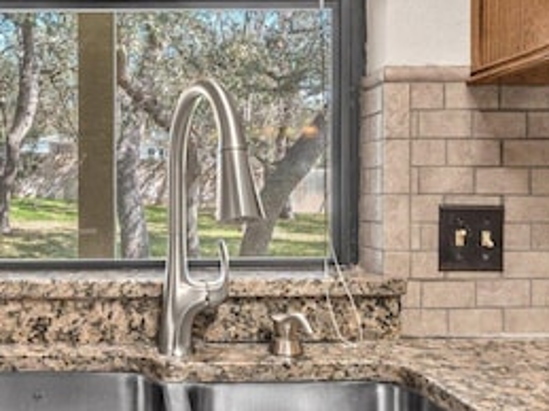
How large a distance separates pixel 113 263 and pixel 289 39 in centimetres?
54

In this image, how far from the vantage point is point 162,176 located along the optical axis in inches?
59.7

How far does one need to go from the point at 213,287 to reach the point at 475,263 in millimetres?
465

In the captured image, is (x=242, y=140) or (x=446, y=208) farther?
(x=446, y=208)

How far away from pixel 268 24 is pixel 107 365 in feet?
2.32

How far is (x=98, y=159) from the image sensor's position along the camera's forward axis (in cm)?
149

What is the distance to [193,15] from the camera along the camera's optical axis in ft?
4.94

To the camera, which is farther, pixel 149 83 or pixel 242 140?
pixel 149 83

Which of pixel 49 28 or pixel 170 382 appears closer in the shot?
pixel 170 382

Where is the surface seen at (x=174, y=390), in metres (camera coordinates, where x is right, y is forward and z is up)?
(-0.15, 1.21, -0.28)

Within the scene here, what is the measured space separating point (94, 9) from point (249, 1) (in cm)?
29

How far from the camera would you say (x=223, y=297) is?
1238mm

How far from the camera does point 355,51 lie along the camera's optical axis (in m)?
1.53

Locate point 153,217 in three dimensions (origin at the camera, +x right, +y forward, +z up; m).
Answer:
(-0.23, 1.52, -0.02)

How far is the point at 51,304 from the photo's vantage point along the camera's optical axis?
1.28 meters

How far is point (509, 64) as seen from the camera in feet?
4.21

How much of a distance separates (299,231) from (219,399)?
42 centimetres

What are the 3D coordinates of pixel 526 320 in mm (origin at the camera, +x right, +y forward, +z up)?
(413, 1427, -191)

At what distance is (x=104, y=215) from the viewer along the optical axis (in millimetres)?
1499

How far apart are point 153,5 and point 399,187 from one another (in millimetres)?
559

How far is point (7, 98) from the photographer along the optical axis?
4.77 ft
